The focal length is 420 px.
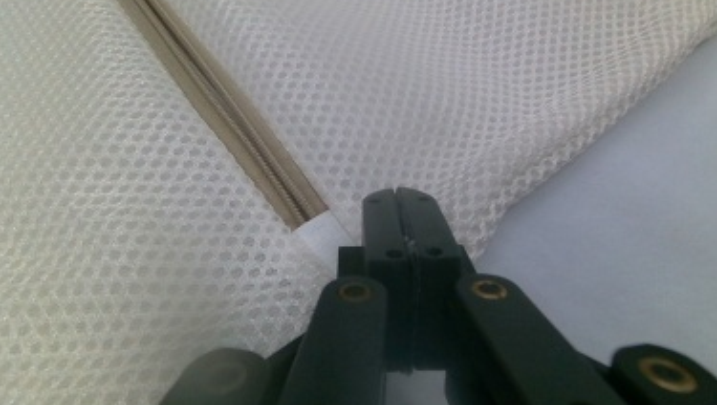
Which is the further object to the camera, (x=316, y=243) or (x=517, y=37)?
(x=517, y=37)

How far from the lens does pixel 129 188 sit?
0.320 ft

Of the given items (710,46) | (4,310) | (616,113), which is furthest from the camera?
(710,46)

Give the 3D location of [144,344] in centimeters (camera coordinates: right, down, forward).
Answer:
(-4.3, 2.9, 8.3)

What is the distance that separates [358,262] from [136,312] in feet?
0.156

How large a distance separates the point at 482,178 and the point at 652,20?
0.105 metres

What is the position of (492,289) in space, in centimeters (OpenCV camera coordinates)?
(2.2, 1.4, 6.7)

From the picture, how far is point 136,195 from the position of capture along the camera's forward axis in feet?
0.316

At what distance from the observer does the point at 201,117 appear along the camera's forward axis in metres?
0.114

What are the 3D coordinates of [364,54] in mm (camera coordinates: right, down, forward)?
(2, -49, 136)

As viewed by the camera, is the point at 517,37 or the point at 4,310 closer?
the point at 4,310

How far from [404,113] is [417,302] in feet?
0.200

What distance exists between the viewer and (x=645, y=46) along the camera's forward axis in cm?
13.3

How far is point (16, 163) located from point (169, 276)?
0.171 ft

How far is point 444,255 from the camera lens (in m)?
0.071

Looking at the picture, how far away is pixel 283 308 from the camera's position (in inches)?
3.41

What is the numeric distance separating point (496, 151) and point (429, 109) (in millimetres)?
24

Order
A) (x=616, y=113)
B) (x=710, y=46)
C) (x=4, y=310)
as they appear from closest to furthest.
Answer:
1. (x=4, y=310)
2. (x=616, y=113)
3. (x=710, y=46)

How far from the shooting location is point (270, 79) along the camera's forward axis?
11.9cm

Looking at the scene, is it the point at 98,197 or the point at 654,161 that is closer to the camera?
the point at 98,197

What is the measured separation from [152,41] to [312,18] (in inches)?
2.18

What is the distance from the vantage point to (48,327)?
8.4 centimetres

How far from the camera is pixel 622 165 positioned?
144 millimetres
